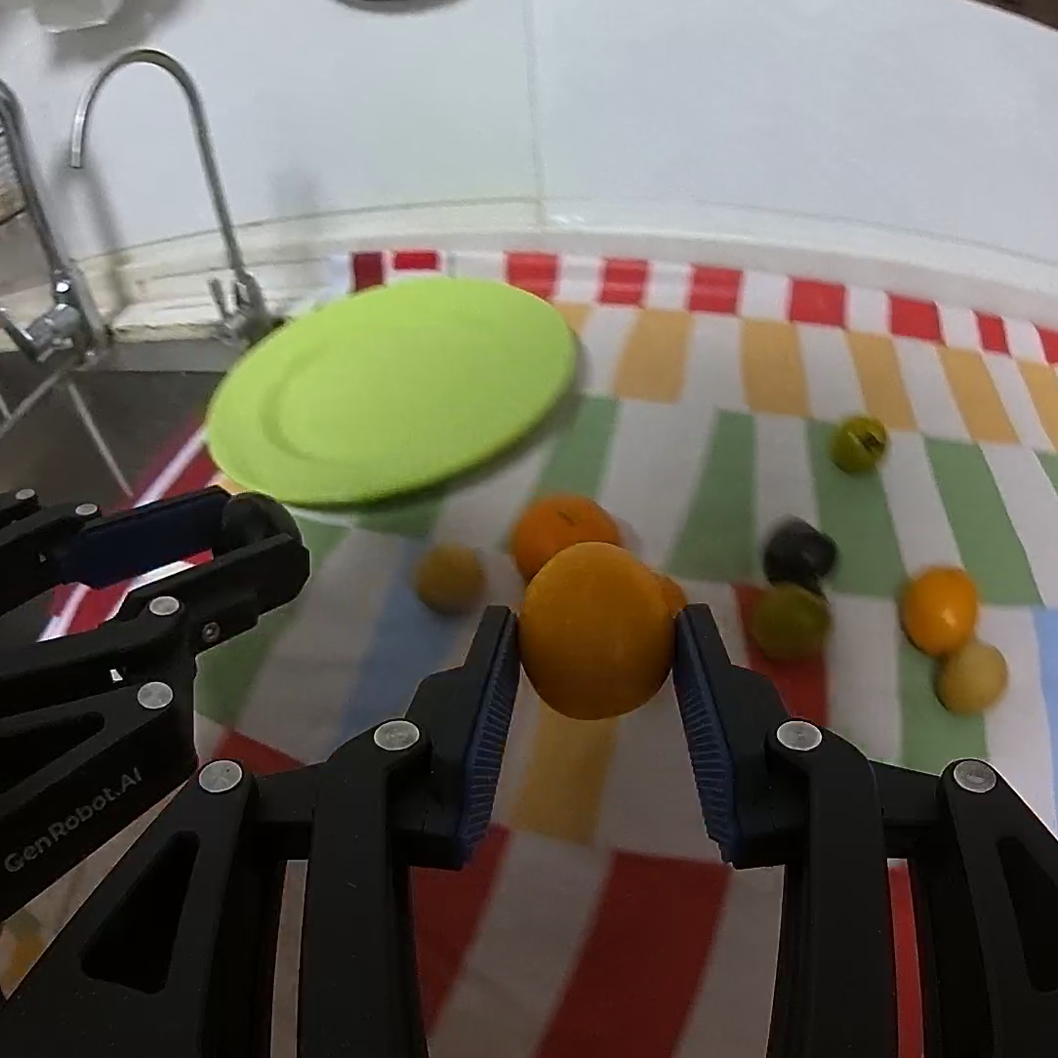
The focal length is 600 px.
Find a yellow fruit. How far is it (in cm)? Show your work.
Pixel: (594, 610)
Opposite edges: (596, 543), (596, 718)
Size in pixels = 718 − 543 = 175 px
Real size ≈ 3.4 cm
Depth = focal length × real size / size in pixels = 600 × 3.4 / 175 = 11.7 cm
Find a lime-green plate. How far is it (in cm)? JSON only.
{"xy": [388, 390], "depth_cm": 33.2}
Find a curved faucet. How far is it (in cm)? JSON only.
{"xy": [247, 319], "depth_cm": 39.5}
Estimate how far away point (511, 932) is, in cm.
13.6
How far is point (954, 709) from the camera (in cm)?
17.5
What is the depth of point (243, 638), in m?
0.212
